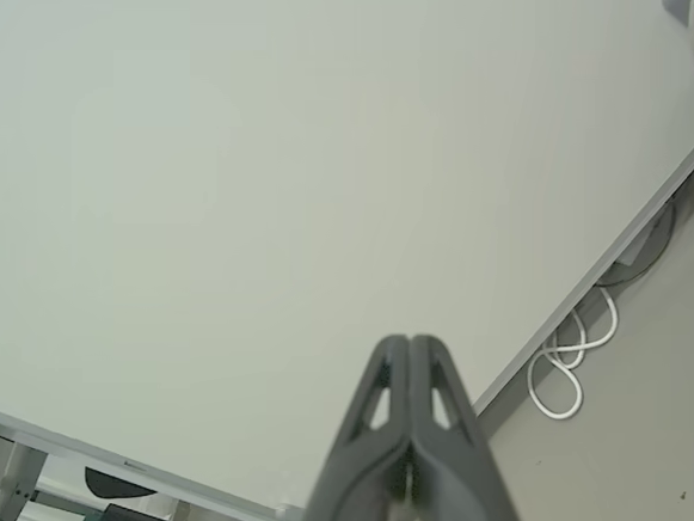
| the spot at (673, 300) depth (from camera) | 71.4 cm. |
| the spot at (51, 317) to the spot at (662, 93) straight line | 83.4 cm. |
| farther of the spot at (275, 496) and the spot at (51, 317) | The spot at (275, 496). |
